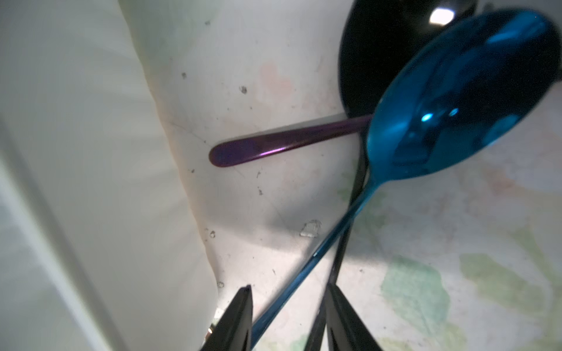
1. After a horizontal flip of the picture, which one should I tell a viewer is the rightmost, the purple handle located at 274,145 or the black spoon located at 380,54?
the purple handle
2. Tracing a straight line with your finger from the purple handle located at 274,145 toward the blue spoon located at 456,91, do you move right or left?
right
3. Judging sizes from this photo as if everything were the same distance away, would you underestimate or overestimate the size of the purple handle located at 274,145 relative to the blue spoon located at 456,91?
underestimate
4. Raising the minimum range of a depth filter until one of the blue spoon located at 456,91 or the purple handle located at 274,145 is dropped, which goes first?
the blue spoon
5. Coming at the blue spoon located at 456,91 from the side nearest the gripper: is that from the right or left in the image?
left
